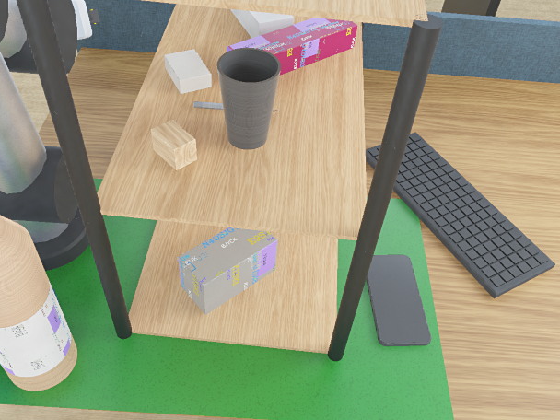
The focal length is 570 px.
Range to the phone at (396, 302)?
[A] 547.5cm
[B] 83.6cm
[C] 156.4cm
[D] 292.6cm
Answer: B
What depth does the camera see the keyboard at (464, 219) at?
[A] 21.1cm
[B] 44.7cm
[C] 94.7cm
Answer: C
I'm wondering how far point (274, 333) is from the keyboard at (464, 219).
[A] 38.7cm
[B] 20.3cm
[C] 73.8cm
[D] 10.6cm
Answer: A
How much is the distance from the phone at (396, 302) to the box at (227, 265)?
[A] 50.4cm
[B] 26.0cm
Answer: B
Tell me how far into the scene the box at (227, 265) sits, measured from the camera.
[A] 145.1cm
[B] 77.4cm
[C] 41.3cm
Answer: B
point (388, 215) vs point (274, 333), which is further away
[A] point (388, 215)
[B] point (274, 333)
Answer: A
